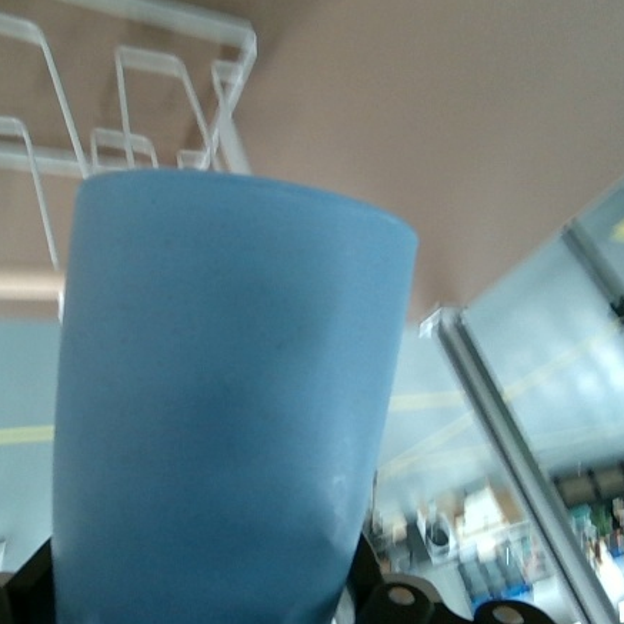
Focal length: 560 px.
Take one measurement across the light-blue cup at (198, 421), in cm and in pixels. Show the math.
Actual span ~ 6.2 cm
Opposite edges: (56, 408), (381, 438)
Span in the image = sqrt((381 - 56)**2 + (438 - 408)**2) = 326 px
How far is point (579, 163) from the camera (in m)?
0.610
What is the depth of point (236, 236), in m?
0.083
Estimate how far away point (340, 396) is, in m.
0.096
